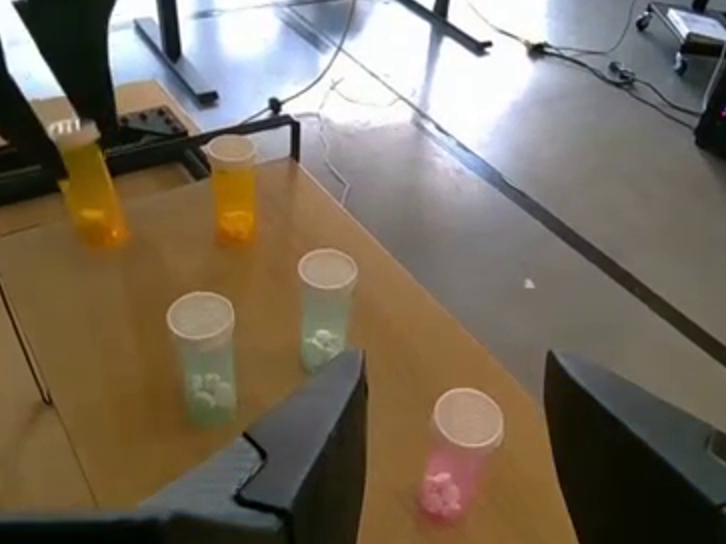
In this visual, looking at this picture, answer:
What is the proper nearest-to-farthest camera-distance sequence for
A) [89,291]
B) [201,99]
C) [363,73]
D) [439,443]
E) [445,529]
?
1. [439,443]
2. [445,529]
3. [89,291]
4. [201,99]
5. [363,73]

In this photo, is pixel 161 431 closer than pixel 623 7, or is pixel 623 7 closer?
pixel 161 431

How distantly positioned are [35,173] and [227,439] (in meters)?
0.458

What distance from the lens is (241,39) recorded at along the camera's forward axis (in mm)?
2758

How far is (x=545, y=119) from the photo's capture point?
2.484 meters

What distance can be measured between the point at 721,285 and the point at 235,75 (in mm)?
1871

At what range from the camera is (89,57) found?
12.32 inches

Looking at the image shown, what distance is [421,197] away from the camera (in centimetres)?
205.3

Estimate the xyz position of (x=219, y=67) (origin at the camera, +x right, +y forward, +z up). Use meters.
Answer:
(-0.559, 2.564, 0.803)

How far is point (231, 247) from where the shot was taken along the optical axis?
38.5 centimetres

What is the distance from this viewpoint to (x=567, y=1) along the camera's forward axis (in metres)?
3.402

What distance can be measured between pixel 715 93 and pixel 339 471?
277.5cm

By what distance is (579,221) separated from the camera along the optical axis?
2.033 metres

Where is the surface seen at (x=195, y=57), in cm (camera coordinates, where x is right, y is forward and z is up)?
(-66.1, 259.9, 85.2)

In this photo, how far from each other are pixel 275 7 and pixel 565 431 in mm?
3225

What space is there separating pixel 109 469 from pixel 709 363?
1696 mm

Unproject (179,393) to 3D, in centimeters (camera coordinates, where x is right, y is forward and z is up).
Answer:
(-8.6, 31.0, -5.7)

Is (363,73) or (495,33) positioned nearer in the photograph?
(363,73)

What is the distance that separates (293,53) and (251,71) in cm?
24.3

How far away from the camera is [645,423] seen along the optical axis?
0.075 metres

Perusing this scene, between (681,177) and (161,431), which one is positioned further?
(681,177)

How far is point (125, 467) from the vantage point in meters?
0.281

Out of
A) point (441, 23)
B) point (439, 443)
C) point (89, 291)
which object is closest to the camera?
point (439, 443)
